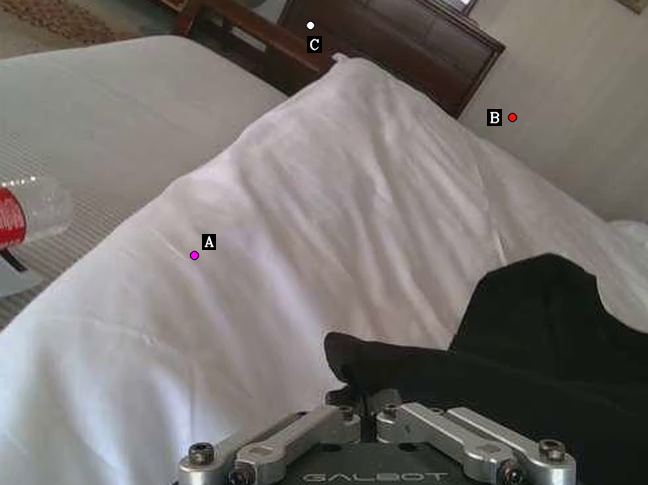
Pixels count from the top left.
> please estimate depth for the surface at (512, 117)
343.6 cm
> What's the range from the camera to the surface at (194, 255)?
38.3 cm
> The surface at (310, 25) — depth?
296.3 cm
